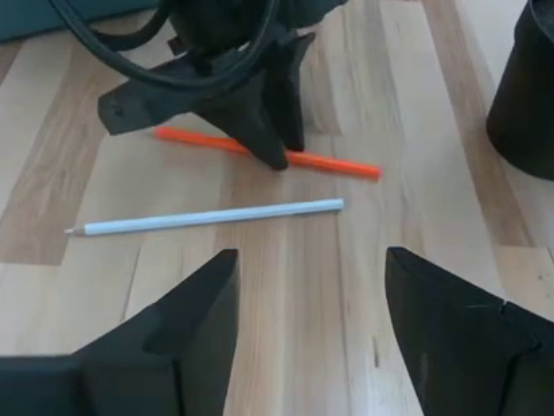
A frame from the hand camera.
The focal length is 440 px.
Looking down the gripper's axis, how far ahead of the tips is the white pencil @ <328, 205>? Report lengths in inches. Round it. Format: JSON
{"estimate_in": 7}
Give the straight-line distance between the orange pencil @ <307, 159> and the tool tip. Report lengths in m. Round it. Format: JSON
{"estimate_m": 0.20}
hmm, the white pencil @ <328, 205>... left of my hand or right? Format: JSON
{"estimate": "right"}
